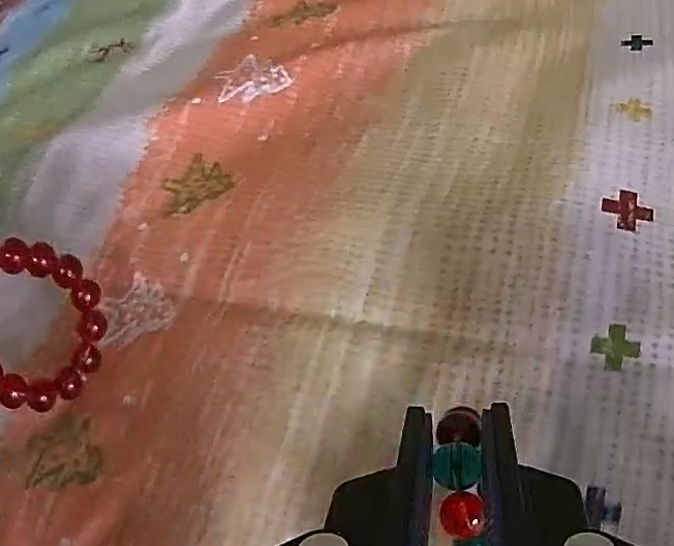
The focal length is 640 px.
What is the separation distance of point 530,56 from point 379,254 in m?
0.134

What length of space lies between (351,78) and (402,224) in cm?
10.2

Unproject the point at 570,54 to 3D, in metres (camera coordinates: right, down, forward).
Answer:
(0.109, -0.108, 0.280)

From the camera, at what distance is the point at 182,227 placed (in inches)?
10.97

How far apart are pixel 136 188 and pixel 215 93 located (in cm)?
6.7

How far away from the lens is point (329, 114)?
29.6 centimetres

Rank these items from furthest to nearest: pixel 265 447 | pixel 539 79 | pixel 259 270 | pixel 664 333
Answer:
pixel 539 79
pixel 259 270
pixel 265 447
pixel 664 333

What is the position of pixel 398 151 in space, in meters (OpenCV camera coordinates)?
(0.026, -0.052, 0.269)

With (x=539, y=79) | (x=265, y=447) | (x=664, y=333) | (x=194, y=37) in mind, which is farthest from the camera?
(x=194, y=37)

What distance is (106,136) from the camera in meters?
0.327

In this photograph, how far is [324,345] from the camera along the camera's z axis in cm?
22.4

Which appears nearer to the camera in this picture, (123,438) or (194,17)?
(123,438)

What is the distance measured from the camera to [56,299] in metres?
0.273

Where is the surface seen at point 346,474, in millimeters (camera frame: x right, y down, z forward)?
(2, 64, 195)

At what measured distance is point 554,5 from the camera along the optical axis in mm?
308

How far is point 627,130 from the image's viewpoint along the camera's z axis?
24.1 centimetres

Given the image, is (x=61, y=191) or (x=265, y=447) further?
(x=61, y=191)

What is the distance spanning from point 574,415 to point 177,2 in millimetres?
368

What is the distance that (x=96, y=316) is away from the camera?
253 millimetres

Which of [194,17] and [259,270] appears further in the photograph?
[194,17]

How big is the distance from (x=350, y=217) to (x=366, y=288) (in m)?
0.036

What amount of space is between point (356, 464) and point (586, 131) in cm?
16.4

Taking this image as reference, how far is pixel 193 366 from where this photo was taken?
23.5cm
